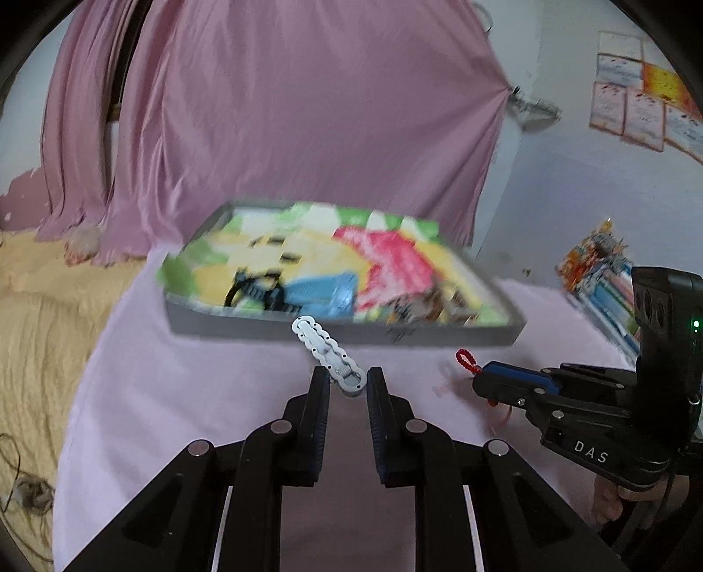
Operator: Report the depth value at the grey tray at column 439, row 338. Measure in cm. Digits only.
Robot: 22.5
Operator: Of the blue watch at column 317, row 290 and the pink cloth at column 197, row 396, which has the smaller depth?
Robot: pink cloth
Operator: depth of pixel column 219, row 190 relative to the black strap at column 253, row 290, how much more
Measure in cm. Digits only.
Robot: 56.4
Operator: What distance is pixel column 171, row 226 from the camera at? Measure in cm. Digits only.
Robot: 62.8
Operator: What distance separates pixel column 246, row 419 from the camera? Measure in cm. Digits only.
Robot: 14.5
